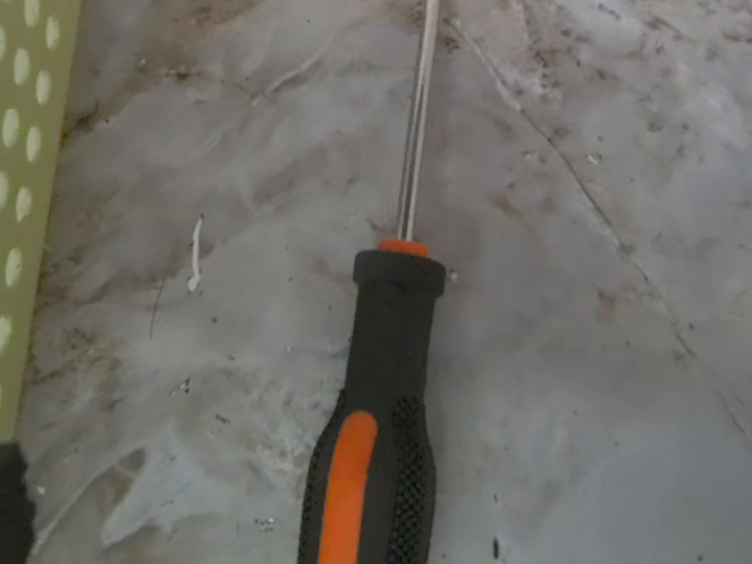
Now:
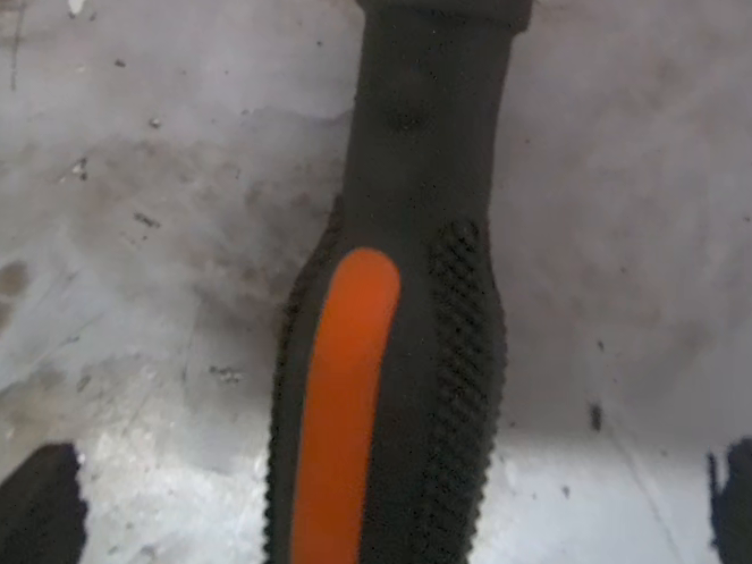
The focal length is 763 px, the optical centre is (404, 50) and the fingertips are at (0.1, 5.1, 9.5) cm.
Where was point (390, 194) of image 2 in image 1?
[370, 382]
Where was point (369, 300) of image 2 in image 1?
[360, 436]
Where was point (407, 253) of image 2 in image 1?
[380, 412]
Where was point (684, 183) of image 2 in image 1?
[537, 390]
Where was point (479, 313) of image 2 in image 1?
[419, 448]
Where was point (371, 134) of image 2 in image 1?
[360, 355]
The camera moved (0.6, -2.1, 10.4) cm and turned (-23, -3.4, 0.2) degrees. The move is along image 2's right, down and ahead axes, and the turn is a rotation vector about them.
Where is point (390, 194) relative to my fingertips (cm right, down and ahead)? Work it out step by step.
In image 1: (370, 382)
Lens distortion: small, but non-square pixels can throw off triangulation
Estimated depth ~ 9.8 cm
Right of the camera ~ -0.2 cm
Down from the camera ~ 1.7 cm
Offset = (right, down, depth) - fingertips = (-0.2, 1.7, 9.8) - (0.1, 5.1, 9.5) = (-0.3, -3.4, 0.3) cm
Between the fingers? no
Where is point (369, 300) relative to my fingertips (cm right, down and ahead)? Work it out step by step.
In image 1: (360, 436)
Lens distortion: small, but non-square pixels can throw off triangulation
Estimated depth ~ 9.5 cm
Right of the camera ~ -0.4 cm
Down from the camera ~ 2.9 cm
Offset = (right, down, depth) - fingertips = (-0.4, 2.9, 9.5) - (0.1, 5.1, 9.5) = (-0.5, -2.2, 0.0) cm
Between the fingers? no
